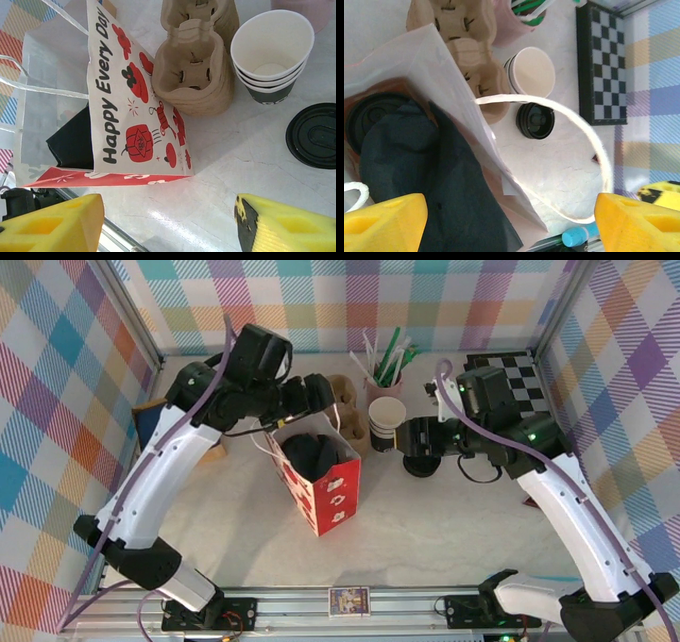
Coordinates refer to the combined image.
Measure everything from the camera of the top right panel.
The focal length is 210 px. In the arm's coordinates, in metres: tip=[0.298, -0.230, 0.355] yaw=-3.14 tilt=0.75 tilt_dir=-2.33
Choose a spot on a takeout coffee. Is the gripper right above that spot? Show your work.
Takeout coffee: at (373, 118)
Going straight down, the gripper lands at: (427, 165)
Offset right in the picture ≈ -0.056 m
Offset up in the picture ≈ 0.054 m
Picture right, in the arm's axes = (cos(yaw), sin(yaw)) = (cos(-3.14), sin(-3.14)) = (-1.000, -0.002)
Picture up, in the arm's axes = (-sin(yaw), cos(yaw)) = (0.002, -1.000)
Move = offset right × picture right + offset up × picture up = -0.056 × (-1.000, -0.002) + 0.054 × (0.002, -1.000) = (0.056, -0.054) m
Goal = tip + move = (0.298, -0.230) + (0.056, -0.054) = (0.354, -0.284) m
Distance to move = √(0.056² + (-0.054)²) = 0.078 m
Lined up (within 0.02 m)? 0.078 ≥ 0.02, so no
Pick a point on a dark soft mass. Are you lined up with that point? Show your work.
Dark soft mass: at (422, 173)
Going straight down, the gripper lands at: (427, 165)
Offset right in the picture ≈ -0.005 m
Offset up in the picture ≈ -0.009 m
Picture right, in the arm's axes = (cos(yaw), sin(yaw)) = (cos(-3.14), sin(-3.14)) = (-1.000, -0.002)
Picture up, in the arm's axes = (-sin(yaw), cos(yaw)) = (0.002, -1.000)
Move = offset right × picture right + offset up × picture up = -0.005 × (-1.000, -0.002) + (-0.009) × (0.002, -1.000) = (0.005, 0.009) m
Goal = tip + move = (0.298, -0.230) + (0.005, 0.009) = (0.303, -0.221) m
Distance to move = √(0.005² + 0.009²) = 0.010 m
Lined up (within 0.02 m)? 0.010 < 0.02, so yes
